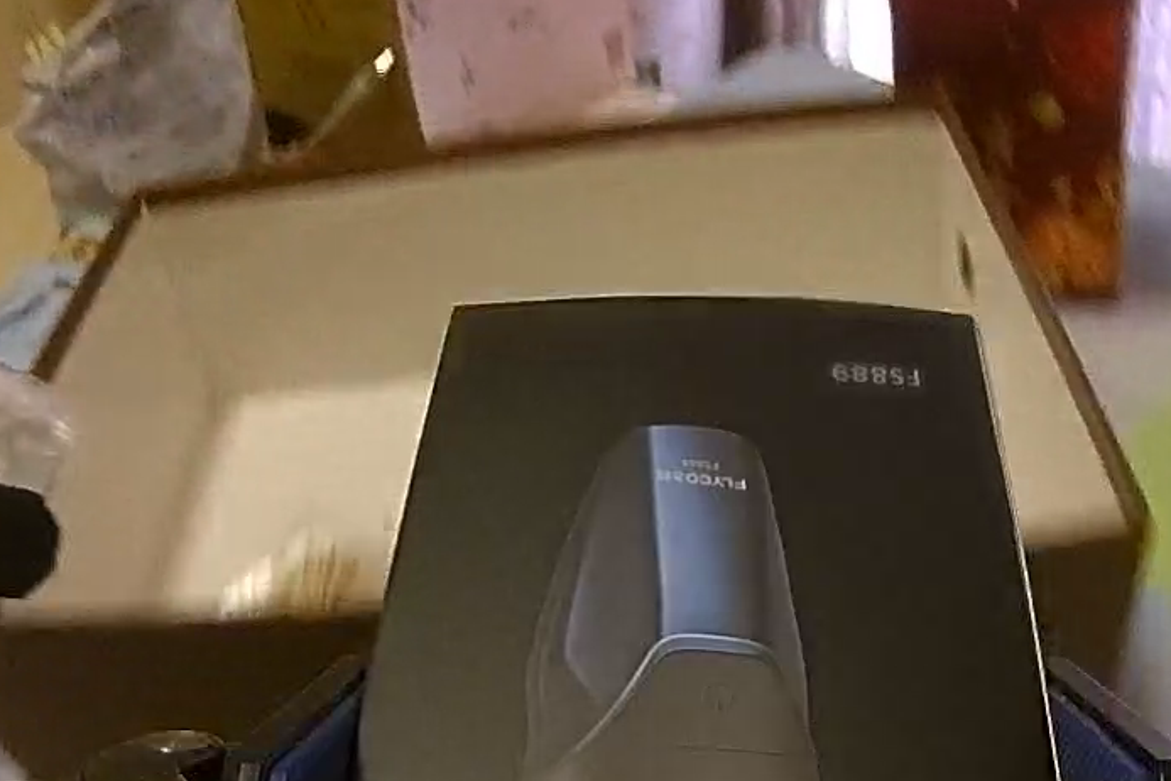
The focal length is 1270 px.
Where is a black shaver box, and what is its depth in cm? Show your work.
Pixel: (703, 704)
Edge pixels: (369, 677), (1040, 668)
Span in pixels = sqrt((1040 - 369)^2 + (677 - 668)^2) = 671 px
Real span ≈ 6.7 cm
Depth = focal length * real span / span in pixels = 1270 * 6.7 / 671 = 12.7 cm
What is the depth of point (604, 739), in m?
0.12
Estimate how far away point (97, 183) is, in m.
1.16
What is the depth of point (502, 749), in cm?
11.6
